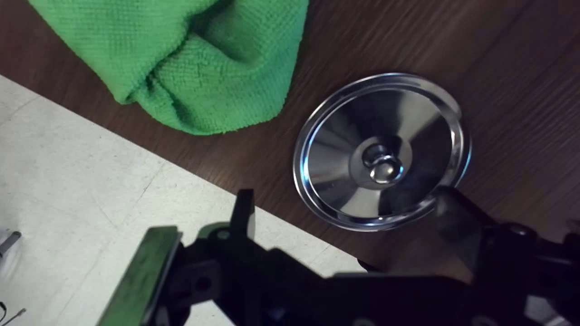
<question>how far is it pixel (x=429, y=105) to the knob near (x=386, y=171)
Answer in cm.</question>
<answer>4.2 centimeters.</answer>
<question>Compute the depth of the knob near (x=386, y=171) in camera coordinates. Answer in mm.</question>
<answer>189 millimeters.</answer>
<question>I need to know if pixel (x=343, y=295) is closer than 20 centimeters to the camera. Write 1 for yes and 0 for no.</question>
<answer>1</answer>
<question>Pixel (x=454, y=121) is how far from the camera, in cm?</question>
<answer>17.7 centimeters.</answer>
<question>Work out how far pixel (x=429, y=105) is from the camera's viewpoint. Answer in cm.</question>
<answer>17.2 centimeters.</answer>
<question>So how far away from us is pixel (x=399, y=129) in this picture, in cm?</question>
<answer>17.8 centimeters.</answer>
